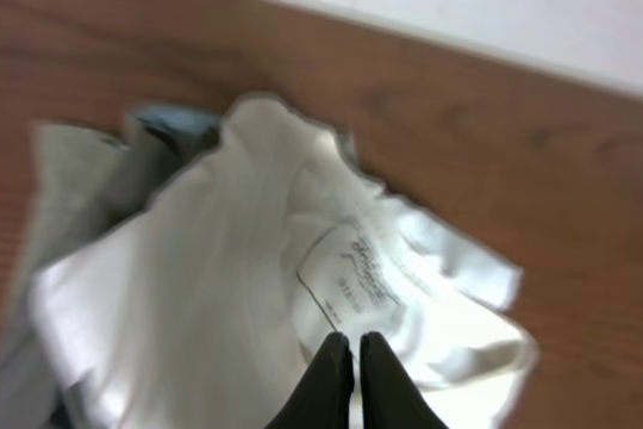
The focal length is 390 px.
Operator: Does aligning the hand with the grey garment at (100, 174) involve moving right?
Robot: No
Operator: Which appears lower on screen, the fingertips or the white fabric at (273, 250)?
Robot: The fingertips are lower in the picture.
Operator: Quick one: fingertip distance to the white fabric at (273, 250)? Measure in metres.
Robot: Around 0.114 m, I'd say.
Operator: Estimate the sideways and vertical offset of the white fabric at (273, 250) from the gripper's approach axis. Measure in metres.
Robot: Move 0.042 m left and 0.033 m down.
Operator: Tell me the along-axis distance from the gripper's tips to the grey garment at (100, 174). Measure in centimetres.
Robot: Still 16.5 cm.
